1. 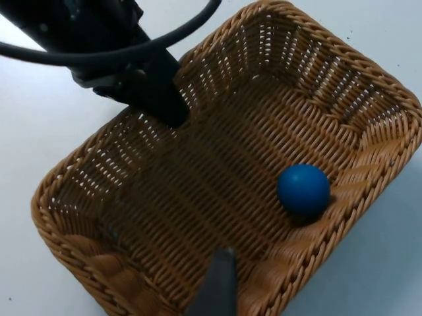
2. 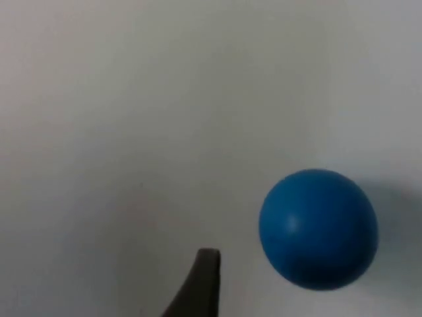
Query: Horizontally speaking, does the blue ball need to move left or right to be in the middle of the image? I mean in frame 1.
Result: left
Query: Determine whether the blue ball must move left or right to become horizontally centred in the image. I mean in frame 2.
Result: left
